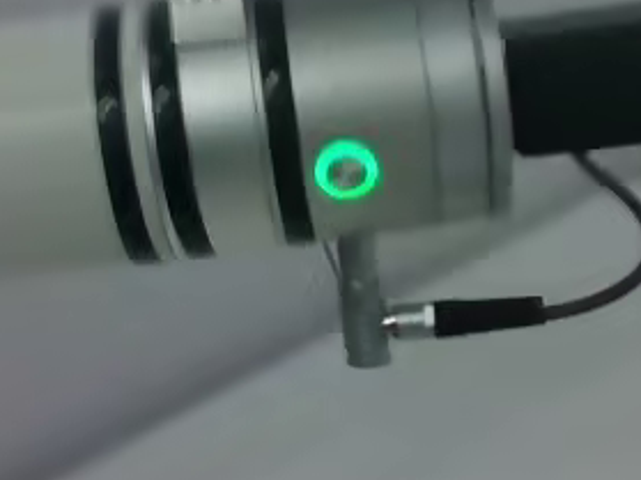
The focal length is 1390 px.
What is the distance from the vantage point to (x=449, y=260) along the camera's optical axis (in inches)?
32.77

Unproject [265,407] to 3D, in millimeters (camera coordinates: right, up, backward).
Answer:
(-29, -89, -747)

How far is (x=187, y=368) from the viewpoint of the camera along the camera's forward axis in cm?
82.0

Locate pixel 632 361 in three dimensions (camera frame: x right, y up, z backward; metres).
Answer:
(0.142, -0.055, -0.645)

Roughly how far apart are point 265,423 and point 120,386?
4.70 inches

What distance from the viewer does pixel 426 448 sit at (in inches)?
25.43

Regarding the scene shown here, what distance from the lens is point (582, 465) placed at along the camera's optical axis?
0.586 meters

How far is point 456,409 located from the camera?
66.6cm

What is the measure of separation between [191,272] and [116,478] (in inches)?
5.06

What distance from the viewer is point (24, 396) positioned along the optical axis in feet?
2.603

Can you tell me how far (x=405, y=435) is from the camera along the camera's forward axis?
0.664m

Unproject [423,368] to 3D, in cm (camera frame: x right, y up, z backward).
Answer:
(5.3, -6.6, -71.8)

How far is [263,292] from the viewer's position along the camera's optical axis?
0.823 m

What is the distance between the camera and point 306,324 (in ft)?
2.736
